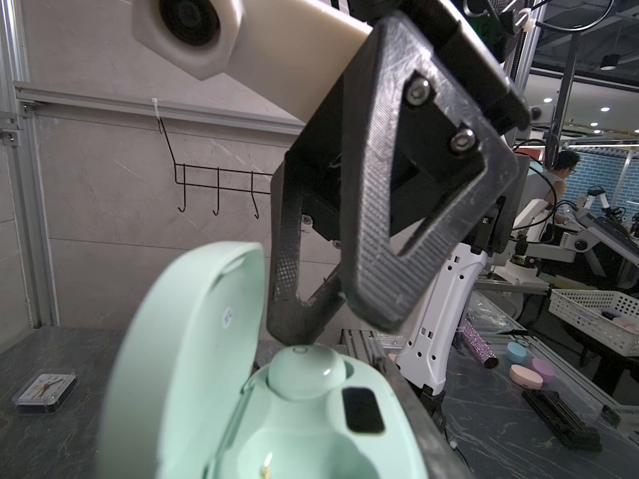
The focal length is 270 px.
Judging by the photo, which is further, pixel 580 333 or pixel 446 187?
pixel 580 333

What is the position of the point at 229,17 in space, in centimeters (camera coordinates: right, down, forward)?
(-3.1, -7.1, 8.8)

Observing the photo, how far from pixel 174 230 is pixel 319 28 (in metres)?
0.640

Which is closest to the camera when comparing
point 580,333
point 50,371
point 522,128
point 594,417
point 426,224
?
point 426,224

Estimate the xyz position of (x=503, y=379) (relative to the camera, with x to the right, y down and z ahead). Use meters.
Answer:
(0.426, 0.302, 0.629)

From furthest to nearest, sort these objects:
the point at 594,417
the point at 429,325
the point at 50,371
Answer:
1. the point at 594,417
2. the point at 50,371
3. the point at 429,325

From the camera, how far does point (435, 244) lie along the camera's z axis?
73mm

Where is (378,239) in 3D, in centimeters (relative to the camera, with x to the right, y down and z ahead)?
(1.4, 0.0, 6.4)

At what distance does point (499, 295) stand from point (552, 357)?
1.334 ft

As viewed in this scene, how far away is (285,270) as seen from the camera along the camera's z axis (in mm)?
97

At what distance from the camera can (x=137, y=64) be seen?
1.750 feet

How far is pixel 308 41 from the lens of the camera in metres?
0.102

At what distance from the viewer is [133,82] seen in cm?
54.2

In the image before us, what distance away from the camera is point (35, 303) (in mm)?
633

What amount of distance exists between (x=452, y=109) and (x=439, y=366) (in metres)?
0.364

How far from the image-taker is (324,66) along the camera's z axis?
0.354ft

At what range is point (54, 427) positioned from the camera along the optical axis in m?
0.426

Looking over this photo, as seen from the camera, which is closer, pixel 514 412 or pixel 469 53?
pixel 469 53

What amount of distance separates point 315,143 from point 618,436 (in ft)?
2.633

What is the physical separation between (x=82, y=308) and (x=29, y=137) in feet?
1.246

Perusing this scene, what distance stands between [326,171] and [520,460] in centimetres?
60.3

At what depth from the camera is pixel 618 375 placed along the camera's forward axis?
966 millimetres

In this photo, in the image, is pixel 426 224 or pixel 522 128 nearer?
pixel 426 224
